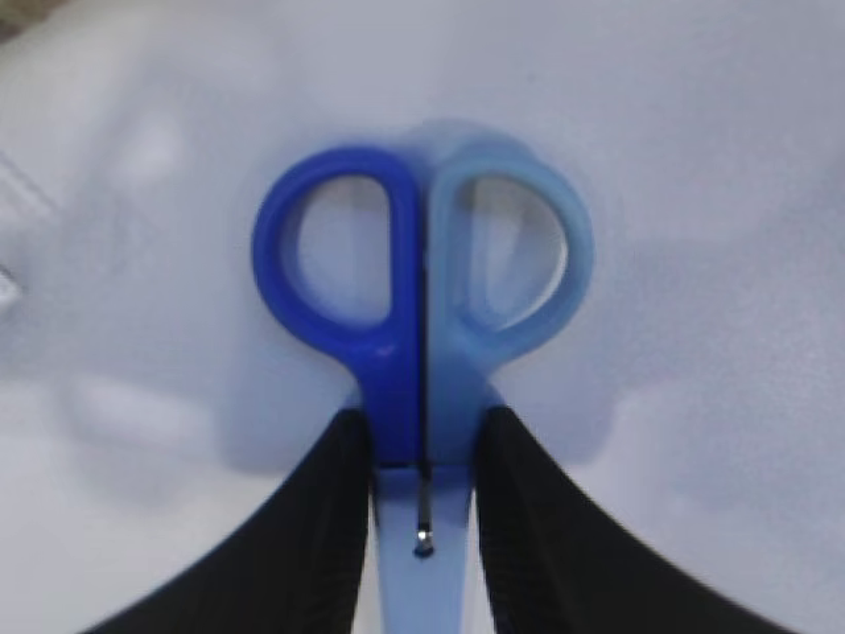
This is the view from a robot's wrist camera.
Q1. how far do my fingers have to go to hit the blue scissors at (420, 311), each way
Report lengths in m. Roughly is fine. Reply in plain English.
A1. Your fingertips get to the blue scissors at (420, 311) if you move the hand 0.00 metres to the right, 0.03 metres up and 0.01 metres back.

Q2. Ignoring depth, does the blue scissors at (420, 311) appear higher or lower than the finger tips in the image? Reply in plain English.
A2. The blue scissors at (420, 311) is higher in the image.

